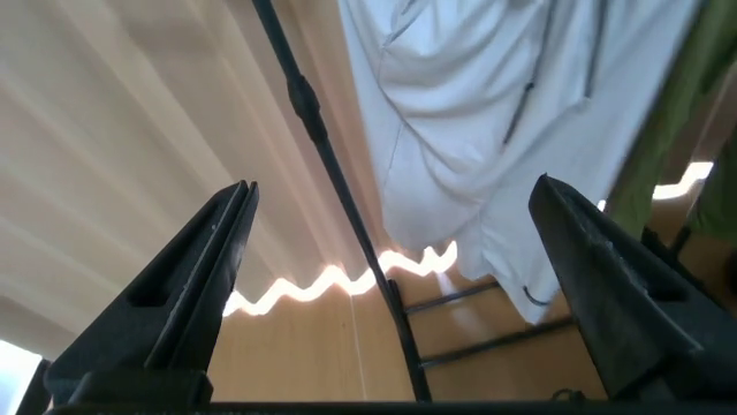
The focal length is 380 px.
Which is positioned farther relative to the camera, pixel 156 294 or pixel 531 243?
pixel 531 243

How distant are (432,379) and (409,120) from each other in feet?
2.370

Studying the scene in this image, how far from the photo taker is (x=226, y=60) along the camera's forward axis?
70.1cm

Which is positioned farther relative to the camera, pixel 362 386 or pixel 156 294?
pixel 362 386

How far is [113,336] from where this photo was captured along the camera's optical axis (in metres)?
0.089

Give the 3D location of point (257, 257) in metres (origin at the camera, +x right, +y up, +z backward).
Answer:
(-0.337, -0.151, -1.186)

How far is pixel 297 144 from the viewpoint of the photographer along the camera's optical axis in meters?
0.827

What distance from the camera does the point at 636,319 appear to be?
0.096 metres

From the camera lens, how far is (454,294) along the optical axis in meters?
1.123

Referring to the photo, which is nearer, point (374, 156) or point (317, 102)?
point (317, 102)

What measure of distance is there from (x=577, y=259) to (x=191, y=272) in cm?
12.1

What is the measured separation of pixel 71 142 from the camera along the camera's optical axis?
770 millimetres

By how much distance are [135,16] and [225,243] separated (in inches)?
27.21

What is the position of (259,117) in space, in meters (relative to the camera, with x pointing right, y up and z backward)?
(-0.222, 0.198, -0.798)

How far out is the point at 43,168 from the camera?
80.0cm

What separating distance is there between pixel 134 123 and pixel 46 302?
772 mm

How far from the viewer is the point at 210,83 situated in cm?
73.3

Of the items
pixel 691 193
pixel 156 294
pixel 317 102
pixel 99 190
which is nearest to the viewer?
pixel 156 294

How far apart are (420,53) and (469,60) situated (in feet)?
0.202

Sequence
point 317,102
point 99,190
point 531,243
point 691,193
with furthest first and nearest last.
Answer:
point 691,193 → point 99,190 → point 531,243 → point 317,102

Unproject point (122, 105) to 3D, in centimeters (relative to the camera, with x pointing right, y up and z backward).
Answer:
(-47.5, 20.6, -73.3)

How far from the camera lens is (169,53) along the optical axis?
26.59 inches

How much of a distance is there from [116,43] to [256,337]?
3.124 ft
